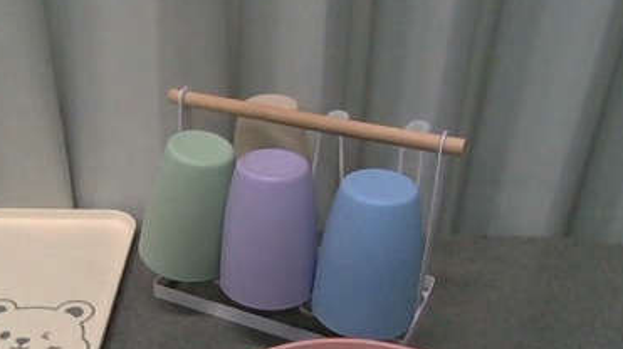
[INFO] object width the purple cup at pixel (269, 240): 7 cm
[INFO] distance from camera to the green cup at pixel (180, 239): 54 cm
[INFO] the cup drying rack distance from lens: 53 cm
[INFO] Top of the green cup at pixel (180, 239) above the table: 16 cm
